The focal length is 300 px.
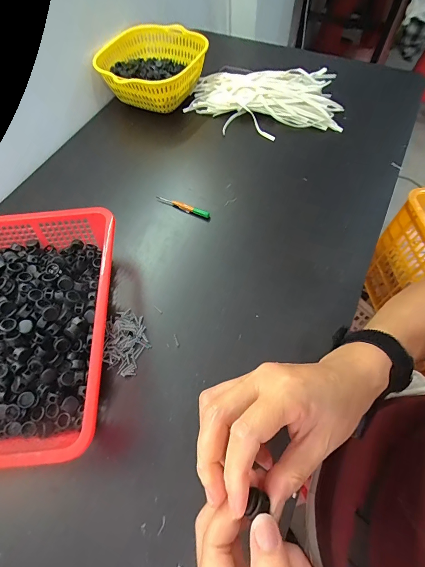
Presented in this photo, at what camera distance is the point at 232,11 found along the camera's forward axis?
0.967 m

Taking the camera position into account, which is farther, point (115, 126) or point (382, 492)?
point (115, 126)

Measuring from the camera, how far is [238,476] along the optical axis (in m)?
0.171

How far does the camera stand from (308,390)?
19.6 centimetres

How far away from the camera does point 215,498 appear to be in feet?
0.589

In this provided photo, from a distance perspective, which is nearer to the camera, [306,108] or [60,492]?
[60,492]

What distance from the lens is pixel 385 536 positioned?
0.256 metres

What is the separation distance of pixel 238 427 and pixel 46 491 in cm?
27.1

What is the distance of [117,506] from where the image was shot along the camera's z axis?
312 millimetres

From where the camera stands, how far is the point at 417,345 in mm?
268

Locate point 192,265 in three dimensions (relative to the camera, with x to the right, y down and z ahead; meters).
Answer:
(-0.030, -0.028, 0.462)

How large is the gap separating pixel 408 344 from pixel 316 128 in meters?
0.507

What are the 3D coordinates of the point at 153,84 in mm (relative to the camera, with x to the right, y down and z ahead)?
(-107, -365, 551)

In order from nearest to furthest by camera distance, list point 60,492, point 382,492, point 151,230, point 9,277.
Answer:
1. point 382,492
2. point 60,492
3. point 9,277
4. point 151,230

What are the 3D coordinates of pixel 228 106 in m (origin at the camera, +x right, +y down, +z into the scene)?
(0.032, -0.352, 0.600)

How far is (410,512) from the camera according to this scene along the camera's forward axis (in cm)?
24.0

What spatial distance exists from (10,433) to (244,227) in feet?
1.349

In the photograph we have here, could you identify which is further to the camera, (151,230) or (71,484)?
(151,230)

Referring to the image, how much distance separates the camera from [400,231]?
28.32 inches

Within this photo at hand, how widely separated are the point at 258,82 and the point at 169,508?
72.7 cm

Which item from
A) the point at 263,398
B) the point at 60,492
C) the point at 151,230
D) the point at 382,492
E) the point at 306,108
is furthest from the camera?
the point at 306,108

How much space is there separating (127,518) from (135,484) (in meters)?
0.029

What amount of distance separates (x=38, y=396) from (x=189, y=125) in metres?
0.575
